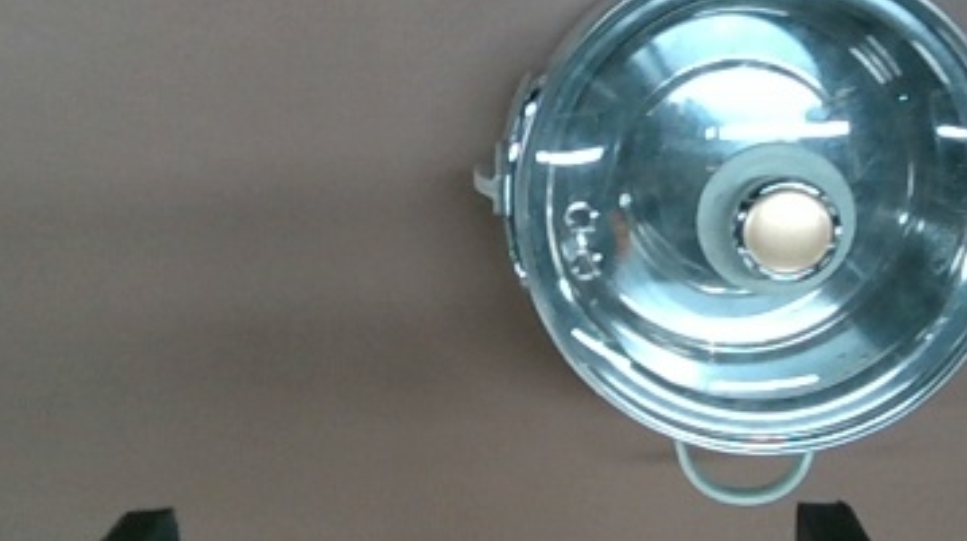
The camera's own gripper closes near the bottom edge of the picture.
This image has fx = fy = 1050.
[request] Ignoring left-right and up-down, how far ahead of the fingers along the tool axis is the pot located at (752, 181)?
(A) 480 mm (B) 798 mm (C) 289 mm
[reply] C
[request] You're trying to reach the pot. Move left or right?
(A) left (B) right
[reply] B
